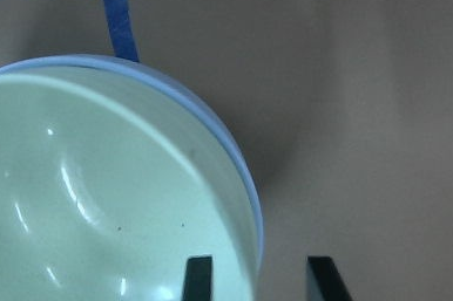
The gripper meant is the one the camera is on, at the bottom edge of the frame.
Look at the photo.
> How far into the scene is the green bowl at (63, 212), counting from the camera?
About 9.7 in from the camera.
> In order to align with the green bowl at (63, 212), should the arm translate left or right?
The green bowl at (63, 212)? left.
